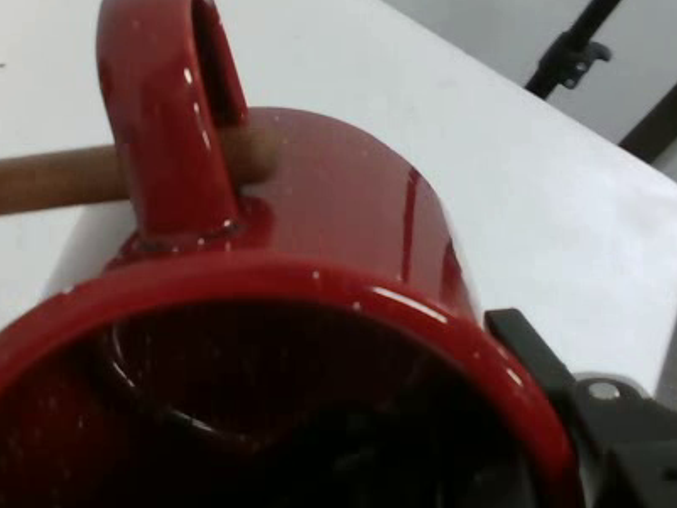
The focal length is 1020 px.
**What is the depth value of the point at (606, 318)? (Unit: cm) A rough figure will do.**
57 cm.

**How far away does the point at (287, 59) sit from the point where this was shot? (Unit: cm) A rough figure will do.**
59 cm.

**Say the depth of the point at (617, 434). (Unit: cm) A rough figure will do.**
14 cm.

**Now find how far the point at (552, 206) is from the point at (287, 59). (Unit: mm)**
177 mm.

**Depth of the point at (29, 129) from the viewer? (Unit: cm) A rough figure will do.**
50 cm.

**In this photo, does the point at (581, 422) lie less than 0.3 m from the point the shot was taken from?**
Yes.

